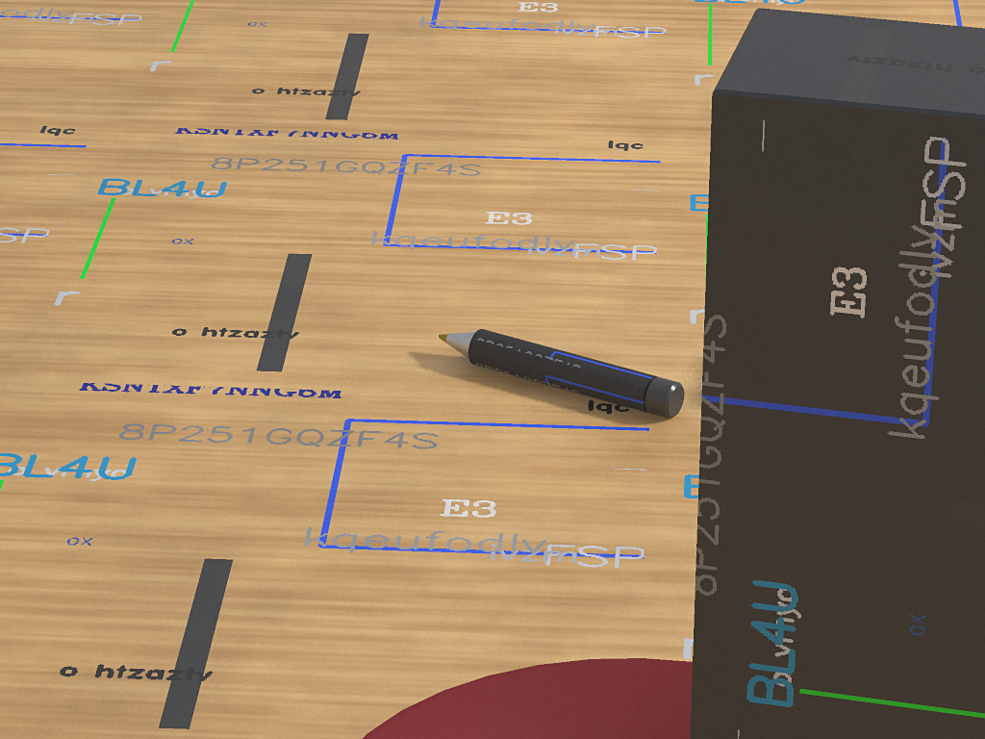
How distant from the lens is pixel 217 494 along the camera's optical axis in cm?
121.2

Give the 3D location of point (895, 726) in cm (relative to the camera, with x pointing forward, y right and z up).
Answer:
(76.9, 9.1, -8.1)

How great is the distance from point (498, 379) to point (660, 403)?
0.230ft

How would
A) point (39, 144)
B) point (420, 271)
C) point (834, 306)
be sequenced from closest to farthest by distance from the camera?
point (834, 306) → point (420, 271) → point (39, 144)

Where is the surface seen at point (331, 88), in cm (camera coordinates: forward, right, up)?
(155.9, -7.4, 12.9)

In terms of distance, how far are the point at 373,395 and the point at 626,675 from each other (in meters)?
0.250

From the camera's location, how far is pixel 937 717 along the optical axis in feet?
2.510

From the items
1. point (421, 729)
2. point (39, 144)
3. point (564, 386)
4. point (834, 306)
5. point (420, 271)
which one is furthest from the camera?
point (39, 144)

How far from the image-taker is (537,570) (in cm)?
116.4

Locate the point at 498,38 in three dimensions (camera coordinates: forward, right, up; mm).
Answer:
(1615, 3, 157)

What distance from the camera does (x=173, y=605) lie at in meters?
1.142

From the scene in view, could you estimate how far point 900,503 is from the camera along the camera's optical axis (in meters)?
0.744

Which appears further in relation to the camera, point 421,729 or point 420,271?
point 420,271

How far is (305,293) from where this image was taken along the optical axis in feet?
4.466

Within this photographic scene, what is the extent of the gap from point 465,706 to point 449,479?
0.611 ft

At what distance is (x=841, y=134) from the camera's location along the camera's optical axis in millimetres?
709

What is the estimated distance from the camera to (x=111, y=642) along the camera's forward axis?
1.121 metres

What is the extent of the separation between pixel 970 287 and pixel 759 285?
0.045m

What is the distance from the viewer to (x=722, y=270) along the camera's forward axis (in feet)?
2.394

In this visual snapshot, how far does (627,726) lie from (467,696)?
0.051 meters

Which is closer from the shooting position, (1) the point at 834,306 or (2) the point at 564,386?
(1) the point at 834,306

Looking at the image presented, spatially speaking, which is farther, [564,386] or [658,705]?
[564,386]

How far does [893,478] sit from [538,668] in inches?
13.26
